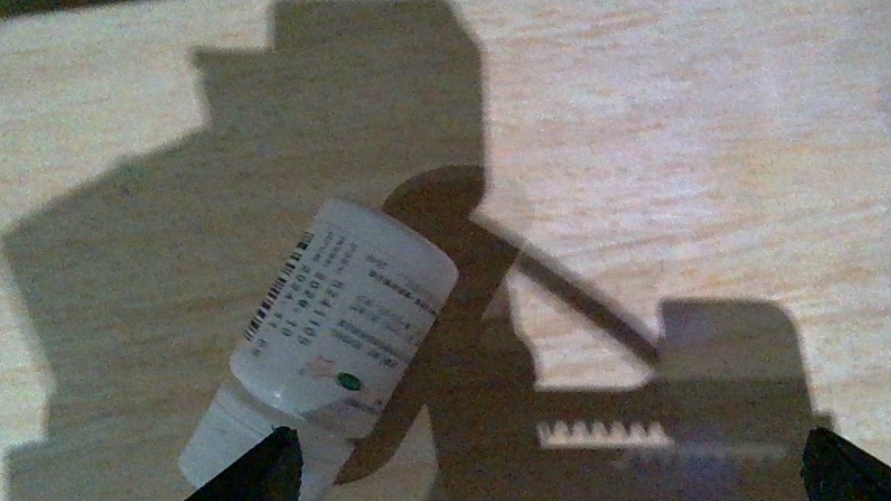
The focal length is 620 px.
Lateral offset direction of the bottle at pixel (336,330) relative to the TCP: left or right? left
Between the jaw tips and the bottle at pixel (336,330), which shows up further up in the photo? the bottle at pixel (336,330)
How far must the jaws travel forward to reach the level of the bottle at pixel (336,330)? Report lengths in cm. about 1.3 centimetres
